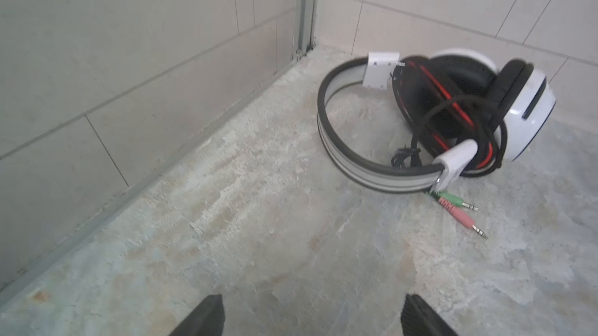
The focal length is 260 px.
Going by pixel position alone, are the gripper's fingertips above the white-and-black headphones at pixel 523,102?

no

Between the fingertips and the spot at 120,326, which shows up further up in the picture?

the fingertips

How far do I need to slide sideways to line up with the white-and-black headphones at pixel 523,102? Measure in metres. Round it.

right: 0.19

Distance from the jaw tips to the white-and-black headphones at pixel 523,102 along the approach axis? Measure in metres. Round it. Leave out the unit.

0.16

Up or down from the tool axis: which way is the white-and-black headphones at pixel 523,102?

up

